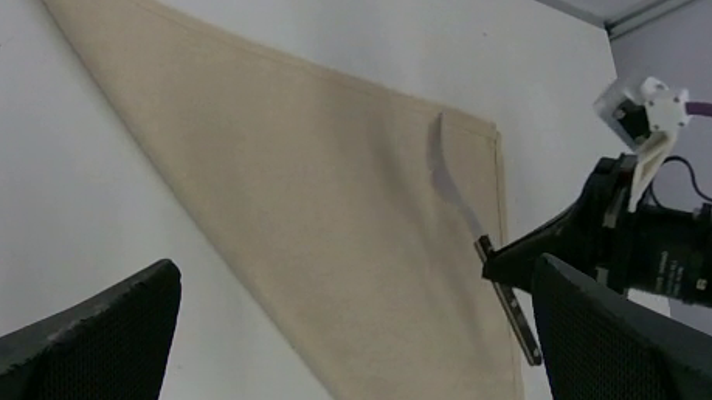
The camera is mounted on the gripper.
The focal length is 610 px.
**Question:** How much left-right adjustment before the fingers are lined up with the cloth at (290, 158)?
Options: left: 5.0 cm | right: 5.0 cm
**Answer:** left: 5.0 cm

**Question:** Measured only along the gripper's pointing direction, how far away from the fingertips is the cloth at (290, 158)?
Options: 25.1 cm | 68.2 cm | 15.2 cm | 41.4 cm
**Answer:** 25.1 cm

